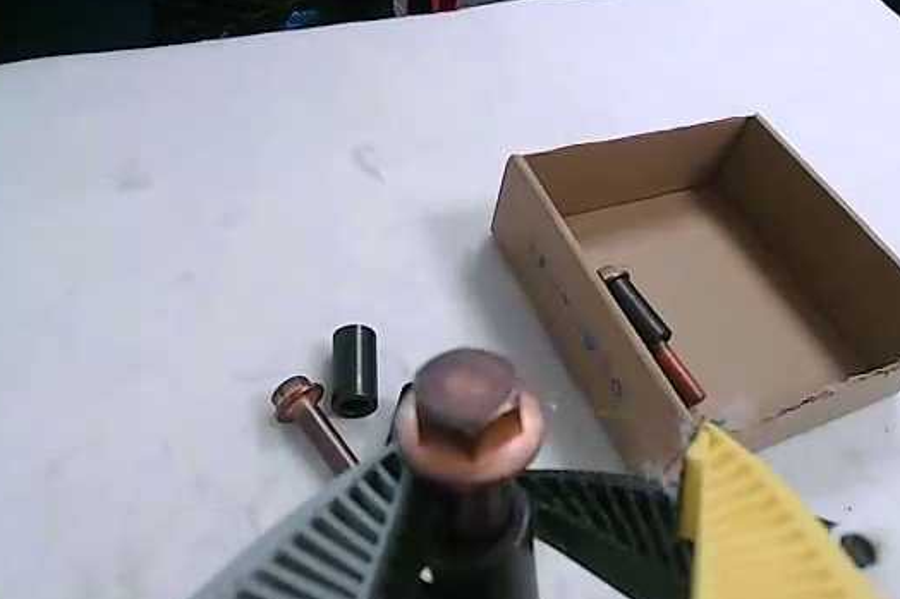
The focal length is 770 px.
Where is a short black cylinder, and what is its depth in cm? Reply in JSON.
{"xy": [354, 397], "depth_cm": 33.8}
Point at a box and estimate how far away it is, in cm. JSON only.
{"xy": [797, 316], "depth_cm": 44.9}
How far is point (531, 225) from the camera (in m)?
0.399
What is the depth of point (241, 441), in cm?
33.7
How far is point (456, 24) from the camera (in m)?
0.585
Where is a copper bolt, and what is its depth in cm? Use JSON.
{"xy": [297, 397], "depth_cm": 33.6}
